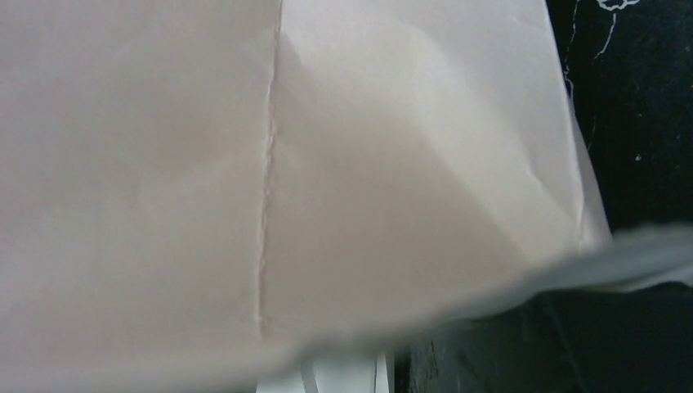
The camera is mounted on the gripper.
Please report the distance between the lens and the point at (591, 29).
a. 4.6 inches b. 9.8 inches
a.
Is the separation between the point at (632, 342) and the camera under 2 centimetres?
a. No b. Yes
a.
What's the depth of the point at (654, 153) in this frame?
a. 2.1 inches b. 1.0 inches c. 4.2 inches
c.
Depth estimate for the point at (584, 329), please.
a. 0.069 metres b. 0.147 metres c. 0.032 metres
c.
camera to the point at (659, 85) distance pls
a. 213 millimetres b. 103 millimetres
b.
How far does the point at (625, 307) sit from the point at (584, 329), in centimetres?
0.6 centimetres
